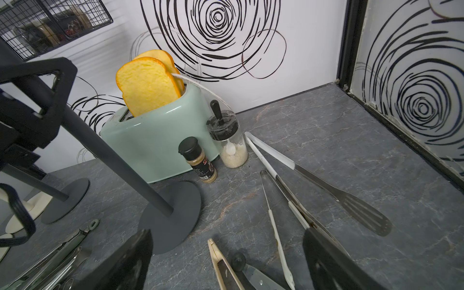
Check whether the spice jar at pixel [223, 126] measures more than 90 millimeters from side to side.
nope

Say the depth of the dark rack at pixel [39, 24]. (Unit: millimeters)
Its depth is about 272 millimeters.

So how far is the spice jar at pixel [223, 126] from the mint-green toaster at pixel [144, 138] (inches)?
Looks like 6.2 inches.

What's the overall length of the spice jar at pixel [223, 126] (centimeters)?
Best guess, 14.8 centimeters.

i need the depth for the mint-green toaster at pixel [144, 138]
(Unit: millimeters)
Close to 321 millimeters.

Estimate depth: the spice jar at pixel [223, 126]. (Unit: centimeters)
Depth: 30.6 centimeters.

